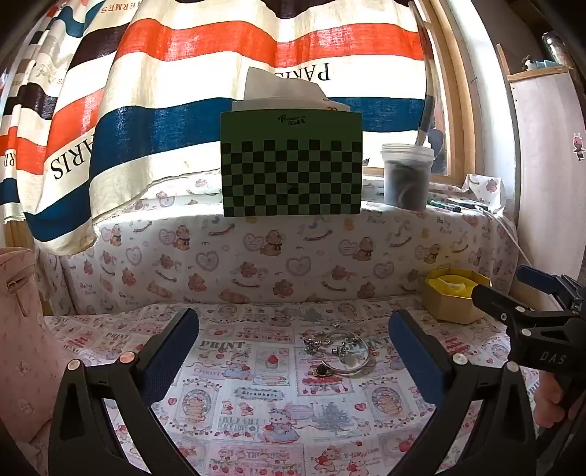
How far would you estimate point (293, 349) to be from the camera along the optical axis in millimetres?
232

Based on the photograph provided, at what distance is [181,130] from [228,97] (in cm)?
8.0

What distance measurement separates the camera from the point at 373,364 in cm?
20.3

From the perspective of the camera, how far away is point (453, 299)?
0.24 metres

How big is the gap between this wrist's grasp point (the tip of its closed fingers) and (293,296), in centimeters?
20.1

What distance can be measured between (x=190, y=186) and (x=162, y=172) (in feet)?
0.38

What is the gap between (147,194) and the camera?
0.36 meters

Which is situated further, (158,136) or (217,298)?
(217,298)

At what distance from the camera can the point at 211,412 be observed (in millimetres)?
144

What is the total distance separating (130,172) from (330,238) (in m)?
0.26

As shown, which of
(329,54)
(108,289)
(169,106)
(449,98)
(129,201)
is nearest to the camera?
(129,201)

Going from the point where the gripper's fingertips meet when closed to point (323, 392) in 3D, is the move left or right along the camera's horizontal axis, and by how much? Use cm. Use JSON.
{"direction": "right", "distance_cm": 2.9}

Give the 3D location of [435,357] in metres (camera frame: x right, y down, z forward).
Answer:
(0.051, 0.040, 0.060)

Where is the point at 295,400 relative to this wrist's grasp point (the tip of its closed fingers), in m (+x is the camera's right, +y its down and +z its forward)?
(0.004, 0.103, 0.033)

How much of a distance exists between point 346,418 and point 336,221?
23.3 cm

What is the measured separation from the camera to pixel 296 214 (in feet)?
0.88

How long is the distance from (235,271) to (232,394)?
175mm

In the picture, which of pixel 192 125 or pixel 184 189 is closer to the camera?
pixel 192 125

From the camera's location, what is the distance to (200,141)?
258mm

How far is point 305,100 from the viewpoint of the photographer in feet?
0.79

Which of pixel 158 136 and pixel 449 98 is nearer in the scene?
pixel 158 136

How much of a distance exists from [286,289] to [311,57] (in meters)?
0.39

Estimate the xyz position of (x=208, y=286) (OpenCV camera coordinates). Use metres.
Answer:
(-0.124, 0.062, 0.314)

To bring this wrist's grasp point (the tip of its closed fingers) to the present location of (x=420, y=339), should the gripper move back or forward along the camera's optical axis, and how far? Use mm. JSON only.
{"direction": "back", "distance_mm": 58}

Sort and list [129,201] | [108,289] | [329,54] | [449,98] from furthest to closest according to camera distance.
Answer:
[449,98], [108,289], [329,54], [129,201]

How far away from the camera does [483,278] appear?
0.27 metres

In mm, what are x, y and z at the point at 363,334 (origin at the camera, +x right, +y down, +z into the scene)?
(90, 112, 255)
